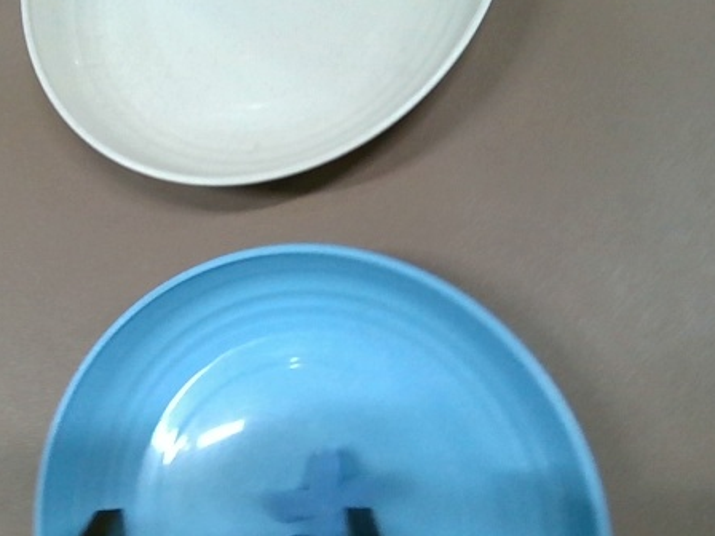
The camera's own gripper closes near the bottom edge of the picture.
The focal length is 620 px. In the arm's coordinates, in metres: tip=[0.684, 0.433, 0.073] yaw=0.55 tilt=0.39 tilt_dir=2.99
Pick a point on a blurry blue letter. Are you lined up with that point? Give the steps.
Blurry blue letter: pixel (312, 516)
Where the gripper would land: (301, 492)
Error right in the picture ~ 0.004 m
Error up in the picture ~ -0.008 m
Picture right, in the arm's axes = (cos(yaw), sin(yaw)) = (cos(0.55), sin(0.55)) = (0.853, 0.523)
Picture up, in the arm's axes = (-sin(yaw), cos(yaw)) = (-0.523, 0.853)
Move = error right * picture right + error up * picture up = 0.004 * (0.853, 0.523) + (-0.008) * (-0.523, 0.853) = (0.008, -0.005) m
Goal = tip + move = (0.684, 0.433) + (0.008, -0.005) = (0.692, 0.428) m
Distance to move = sqrt(0.008**2 + (-0.005)**2) = 0.009 m
Lined up (within 0.02 m)? 0.009 < 0.02, so yes
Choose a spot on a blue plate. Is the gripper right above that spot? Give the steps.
Blue plate: pixel (110, 402)
Where the gripper would land: (301, 492)
Error right in the picture ~ -0.073 m
Error up in the picture ~ 0.033 m
Picture right, in the arm's axes = (cos(yaw), sin(yaw)) = (cos(0.55), sin(0.55)) = (0.853, 0.523)
Picture up, in the arm's axes = (-sin(yaw), cos(yaw)) = (-0.523, 0.853)
Move = error right * picture right + error up * picture up = -0.073 * (0.853, 0.523) + 0.033 * (-0.523, 0.853) = (-0.080, -0.010) m
Goal = tip + move = (0.684, 0.433) + (-0.080, -0.010) = (0.604, 0.423) m
Distance to move = sqrt((-0.080)**2 + (-0.010)**2) = 0.081 m
Lined up (within 0.02 m)? 0.081 >= 0.02, so no
